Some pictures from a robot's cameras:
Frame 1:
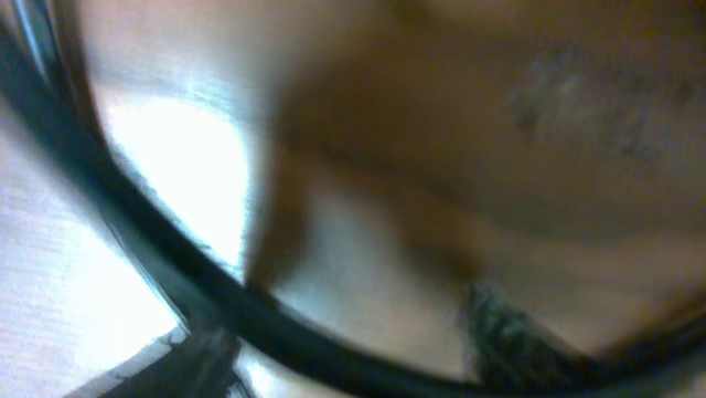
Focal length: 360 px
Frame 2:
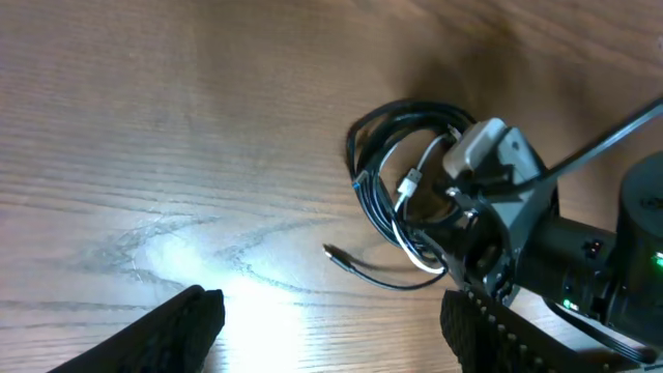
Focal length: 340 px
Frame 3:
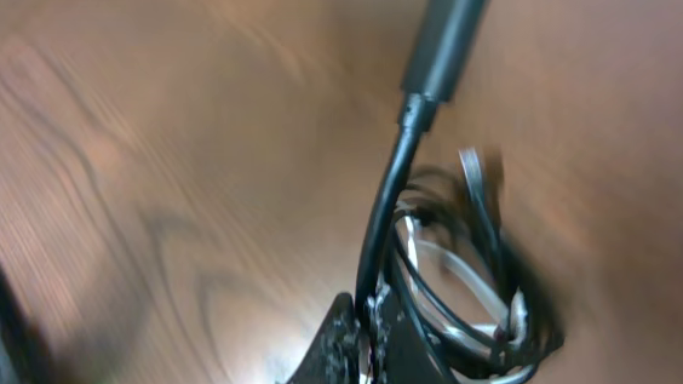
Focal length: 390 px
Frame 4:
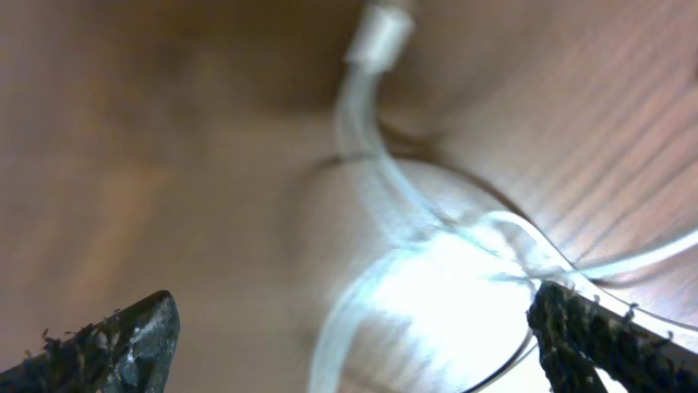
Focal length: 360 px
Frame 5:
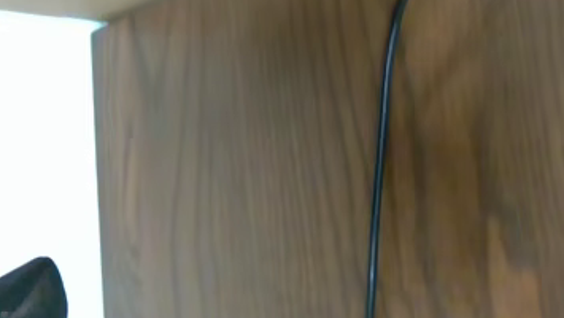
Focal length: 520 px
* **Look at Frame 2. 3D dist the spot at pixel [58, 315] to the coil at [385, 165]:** 0.288m
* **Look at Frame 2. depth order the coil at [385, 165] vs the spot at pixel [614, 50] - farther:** The spot at pixel [614, 50]
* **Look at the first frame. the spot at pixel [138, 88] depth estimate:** 0.074m
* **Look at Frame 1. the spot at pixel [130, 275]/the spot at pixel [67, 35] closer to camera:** The spot at pixel [67, 35]
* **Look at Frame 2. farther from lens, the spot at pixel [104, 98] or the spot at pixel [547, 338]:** The spot at pixel [104, 98]
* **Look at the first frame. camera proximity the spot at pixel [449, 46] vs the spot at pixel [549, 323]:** The spot at pixel [449, 46]
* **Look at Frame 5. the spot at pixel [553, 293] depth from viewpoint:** 0.192m
